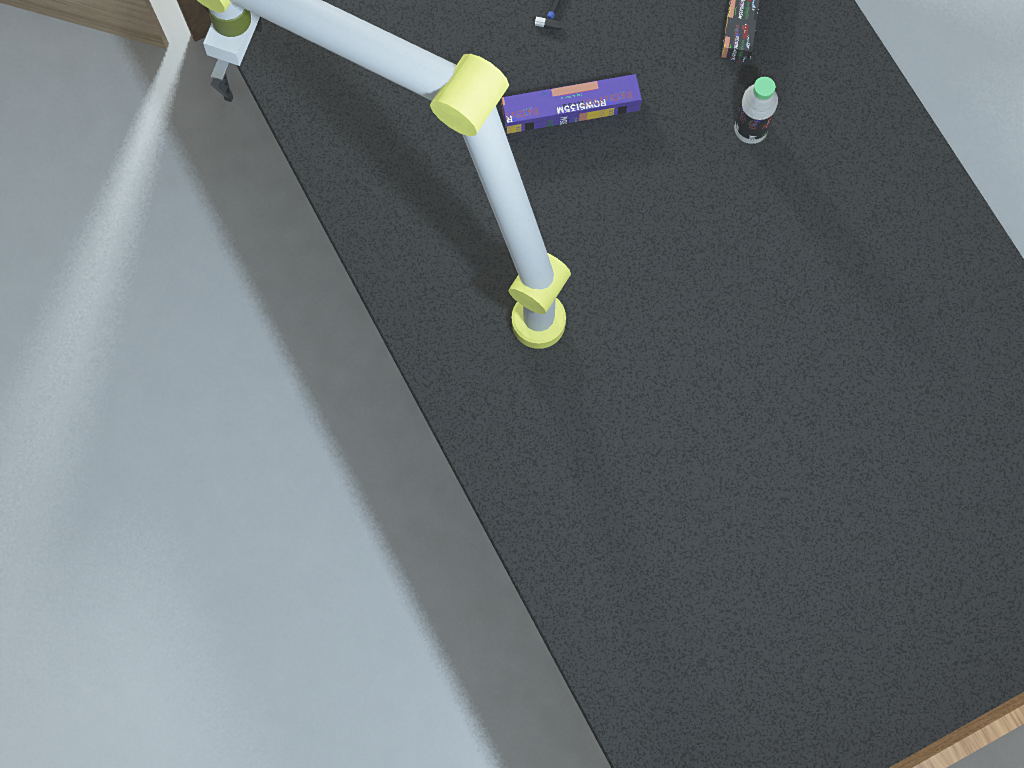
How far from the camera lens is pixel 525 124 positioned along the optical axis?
244.3 cm

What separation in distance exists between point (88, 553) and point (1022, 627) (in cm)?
168.6

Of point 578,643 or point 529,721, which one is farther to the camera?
point 529,721

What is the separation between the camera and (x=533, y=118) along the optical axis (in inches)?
95.60

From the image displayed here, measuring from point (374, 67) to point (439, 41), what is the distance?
2.474ft

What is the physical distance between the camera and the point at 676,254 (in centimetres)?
241.1

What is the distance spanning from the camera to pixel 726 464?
232.6 centimetres

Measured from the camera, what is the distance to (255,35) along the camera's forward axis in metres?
2.51

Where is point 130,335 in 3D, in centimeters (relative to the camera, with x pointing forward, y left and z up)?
(313.5, 73.9, 9.4)

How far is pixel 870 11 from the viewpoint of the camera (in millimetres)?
3304

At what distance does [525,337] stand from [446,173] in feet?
0.97

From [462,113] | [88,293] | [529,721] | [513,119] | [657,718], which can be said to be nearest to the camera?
[462,113]

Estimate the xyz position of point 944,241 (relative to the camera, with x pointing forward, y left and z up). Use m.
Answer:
(2.413, -0.645, 0.212)

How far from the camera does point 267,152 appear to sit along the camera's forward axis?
3.23 metres

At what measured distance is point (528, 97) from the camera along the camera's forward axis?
243.7 cm

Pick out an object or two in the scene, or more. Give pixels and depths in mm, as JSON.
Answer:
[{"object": "plug", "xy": [548, 23], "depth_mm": 2499}]

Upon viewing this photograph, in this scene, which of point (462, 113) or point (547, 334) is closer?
point (462, 113)

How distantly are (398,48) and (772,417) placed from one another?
87.4 cm
